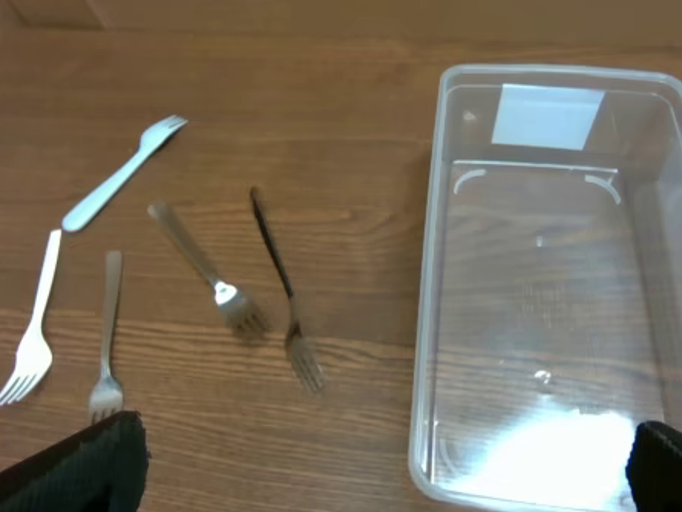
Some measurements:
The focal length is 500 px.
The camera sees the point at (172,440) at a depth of 35.6cm.
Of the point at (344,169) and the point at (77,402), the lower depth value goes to the point at (77,402).
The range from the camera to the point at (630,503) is 29.5cm.
